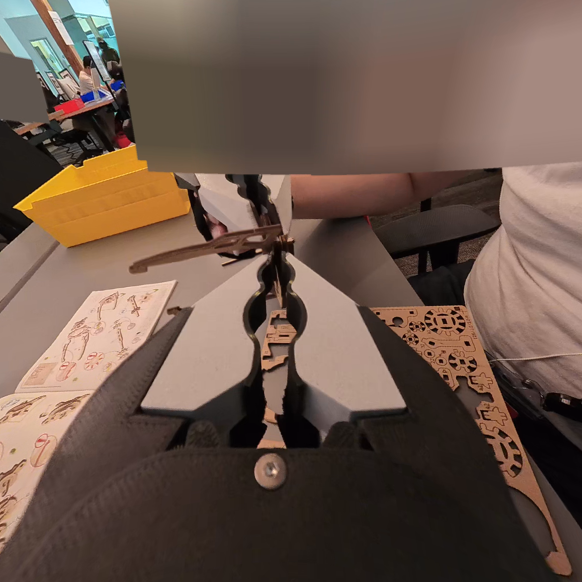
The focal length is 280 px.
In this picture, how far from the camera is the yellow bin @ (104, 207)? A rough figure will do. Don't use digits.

Four hundred seventy-five millimetres.

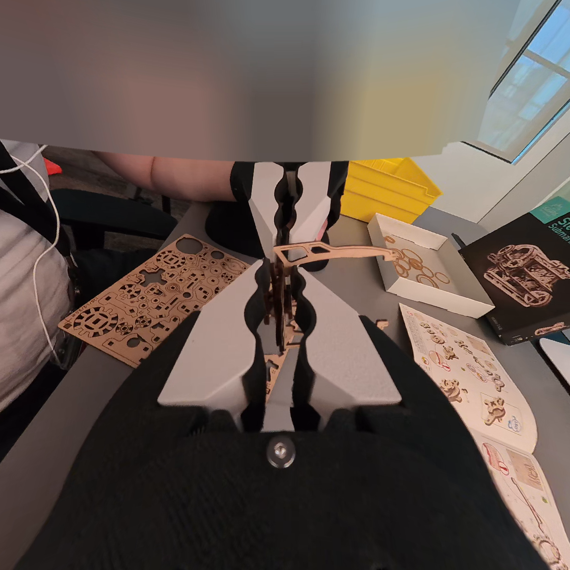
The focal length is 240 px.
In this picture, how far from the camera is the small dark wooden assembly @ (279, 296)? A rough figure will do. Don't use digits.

One hundred thirty-eight millimetres.

